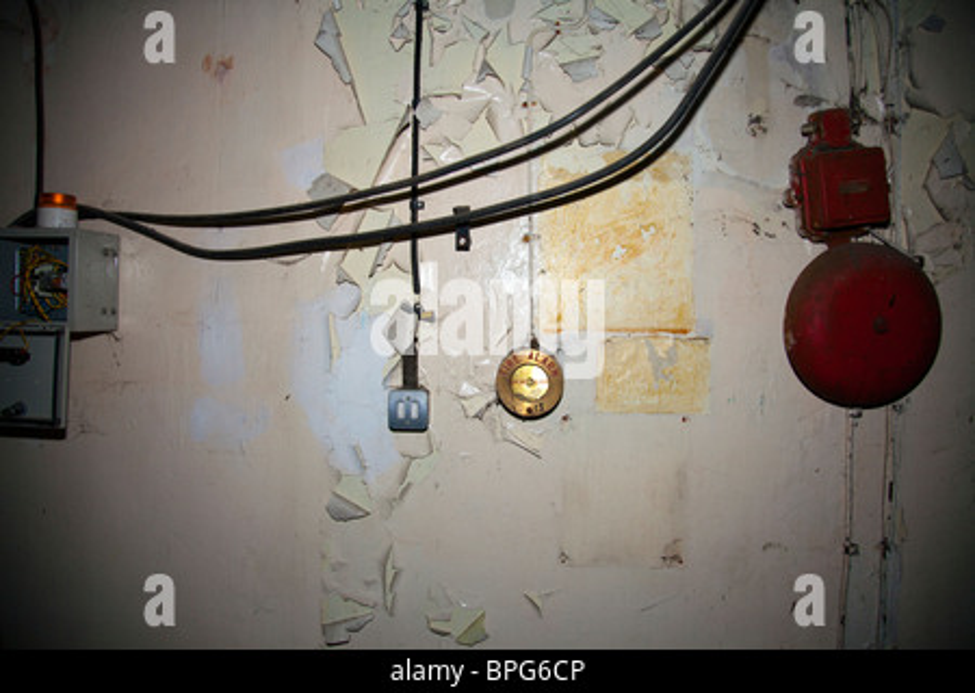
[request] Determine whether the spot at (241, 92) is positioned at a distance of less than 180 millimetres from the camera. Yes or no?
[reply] no
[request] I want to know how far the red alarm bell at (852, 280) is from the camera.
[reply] 364 millimetres
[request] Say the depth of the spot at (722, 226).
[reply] 396 millimetres
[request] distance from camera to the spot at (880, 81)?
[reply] 391 millimetres
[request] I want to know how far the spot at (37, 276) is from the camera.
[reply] 403 millimetres
